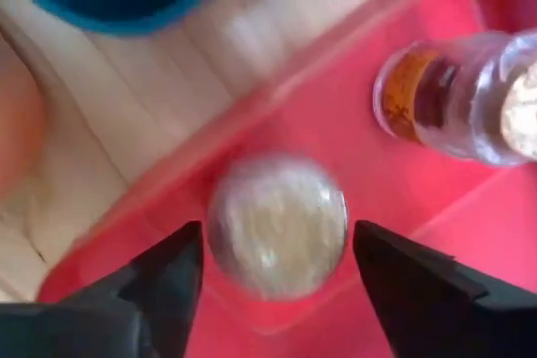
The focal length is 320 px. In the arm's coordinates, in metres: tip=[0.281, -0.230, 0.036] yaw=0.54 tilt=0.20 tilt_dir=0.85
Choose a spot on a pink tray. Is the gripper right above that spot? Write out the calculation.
Pink tray: pixel (483, 213)
Going straight down, the gripper lands at: (284, 235)
Gap right in the image ≈ 0.115 m
Gap up in the image ≈ -0.014 m, after correcting for the viewing angle (in raw pixels, the point is above the landing spot)
Image right, in the arm's axes = (cos(yaw), sin(yaw)) = (cos(0.54), sin(0.54)) = (0.858, 0.514)
Image up, in the arm's axes = (-sin(yaw), cos(yaw)) = (-0.514, 0.858)
Move = gap right × image right + gap up × image up = 0.115 × (0.858, 0.514) + (-0.014) × (-0.514, 0.858) = (0.106, 0.047) m
New position = tip + move = (0.281, -0.230) + (0.106, 0.047) = (0.387, -0.183) m
Distance to move = √(0.106² + 0.047²) = 0.116 m
Lined up (within 0.02 m)? 0.116 ≥ 0.02, so no
